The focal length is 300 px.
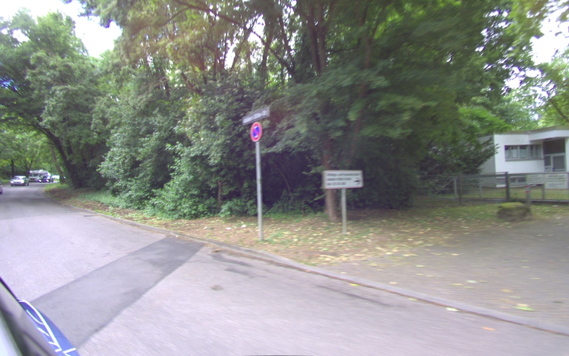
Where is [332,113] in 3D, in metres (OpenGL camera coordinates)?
(1.25, 1.47, -7.06)

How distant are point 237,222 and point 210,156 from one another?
2.25m

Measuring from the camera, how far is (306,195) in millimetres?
10982

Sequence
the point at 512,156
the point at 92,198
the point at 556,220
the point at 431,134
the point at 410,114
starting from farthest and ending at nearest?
the point at 512,156 > the point at 92,198 > the point at 556,220 > the point at 431,134 > the point at 410,114

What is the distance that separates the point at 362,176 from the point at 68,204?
2059 cm

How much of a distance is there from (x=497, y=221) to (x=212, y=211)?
30.4 feet

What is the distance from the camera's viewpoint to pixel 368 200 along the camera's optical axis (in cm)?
1090

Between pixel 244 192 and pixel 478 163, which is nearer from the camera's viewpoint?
pixel 244 192

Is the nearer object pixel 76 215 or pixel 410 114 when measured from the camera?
pixel 410 114

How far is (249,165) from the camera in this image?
942 centimetres

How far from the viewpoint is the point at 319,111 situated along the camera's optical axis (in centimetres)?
667

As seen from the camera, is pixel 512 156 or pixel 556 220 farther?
pixel 512 156

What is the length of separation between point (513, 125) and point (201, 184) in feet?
42.1

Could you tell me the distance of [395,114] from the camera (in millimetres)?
6314

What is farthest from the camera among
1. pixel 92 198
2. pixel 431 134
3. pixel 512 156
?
pixel 512 156

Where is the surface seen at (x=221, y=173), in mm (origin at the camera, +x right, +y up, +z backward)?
(-1998, 114, -10043)

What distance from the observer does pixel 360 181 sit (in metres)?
7.11

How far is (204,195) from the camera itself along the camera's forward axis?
10.9m

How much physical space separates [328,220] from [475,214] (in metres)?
5.29

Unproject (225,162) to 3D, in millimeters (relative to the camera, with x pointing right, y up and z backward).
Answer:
(-1725, 435, -9305)

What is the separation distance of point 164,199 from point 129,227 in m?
2.21

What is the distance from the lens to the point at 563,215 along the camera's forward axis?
381 inches

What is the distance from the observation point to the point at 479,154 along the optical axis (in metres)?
19.8
